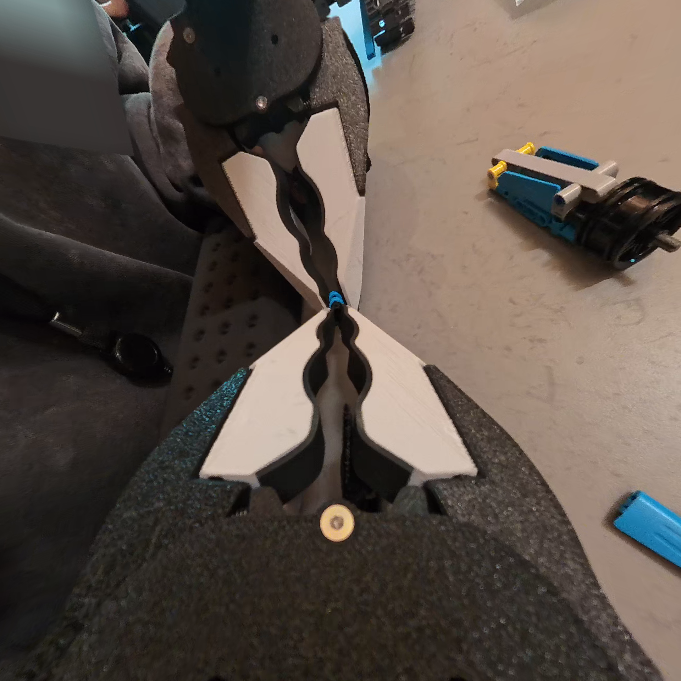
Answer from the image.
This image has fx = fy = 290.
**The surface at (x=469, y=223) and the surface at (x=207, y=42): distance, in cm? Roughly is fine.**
16

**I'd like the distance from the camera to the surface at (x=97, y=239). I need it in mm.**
199

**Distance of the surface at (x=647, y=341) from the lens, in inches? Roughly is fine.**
5

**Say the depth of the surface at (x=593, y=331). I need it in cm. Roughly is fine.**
12

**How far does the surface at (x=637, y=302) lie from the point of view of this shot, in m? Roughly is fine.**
0.12

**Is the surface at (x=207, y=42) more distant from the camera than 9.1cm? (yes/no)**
yes

